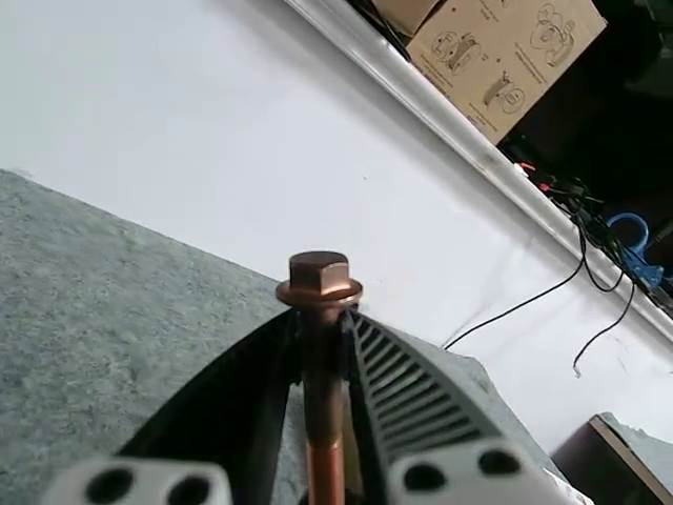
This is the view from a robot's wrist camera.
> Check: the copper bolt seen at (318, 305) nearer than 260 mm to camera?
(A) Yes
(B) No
A
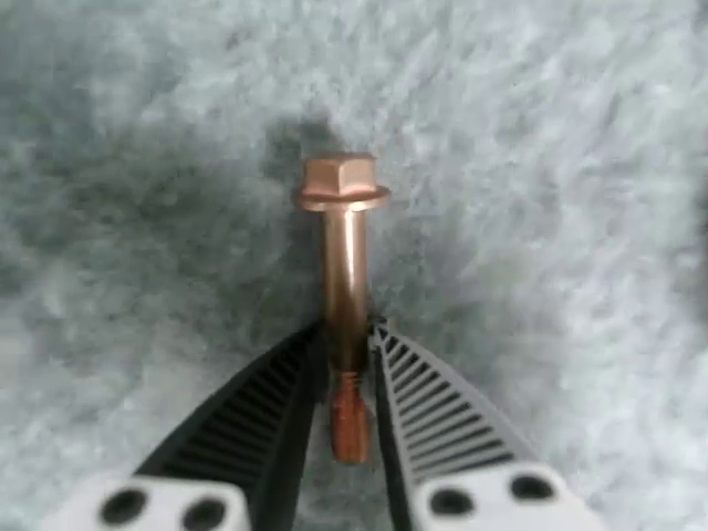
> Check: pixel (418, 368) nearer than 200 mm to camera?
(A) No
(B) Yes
B
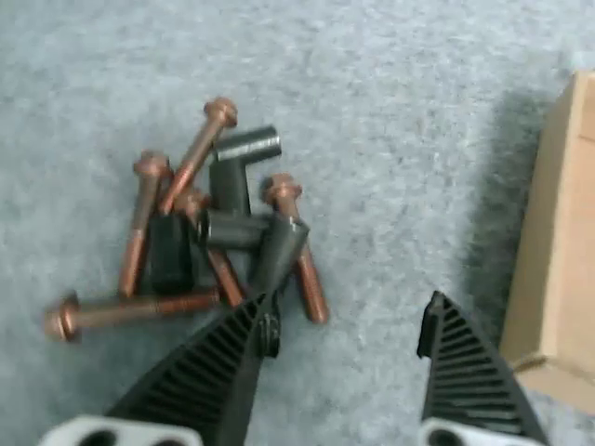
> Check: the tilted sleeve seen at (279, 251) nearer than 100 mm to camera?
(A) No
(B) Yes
A
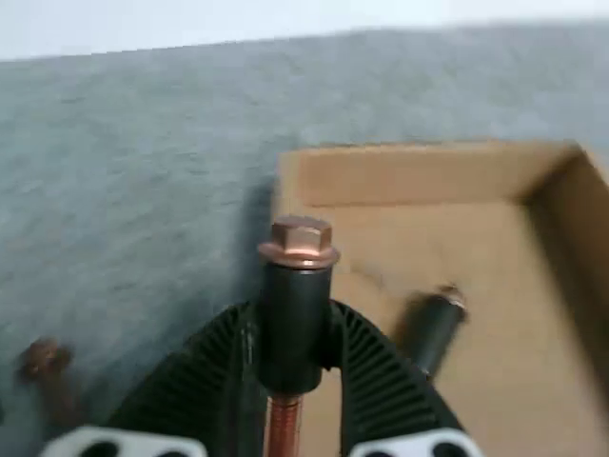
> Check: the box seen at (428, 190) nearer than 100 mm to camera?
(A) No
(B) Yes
A
